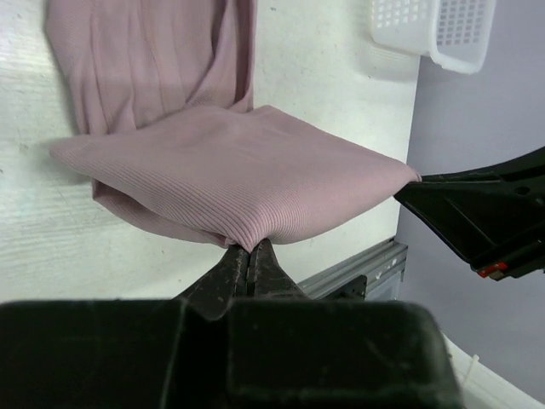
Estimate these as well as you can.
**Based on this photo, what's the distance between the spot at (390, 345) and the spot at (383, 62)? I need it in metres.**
That's roughly 0.587 m.

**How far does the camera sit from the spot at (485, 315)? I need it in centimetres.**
The camera is 67.8 cm from the spot at (485, 315).

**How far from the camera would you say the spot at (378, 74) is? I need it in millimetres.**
The camera is 531 mm from the spot at (378, 74).

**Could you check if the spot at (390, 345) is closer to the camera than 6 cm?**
yep

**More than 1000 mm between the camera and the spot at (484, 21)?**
nope

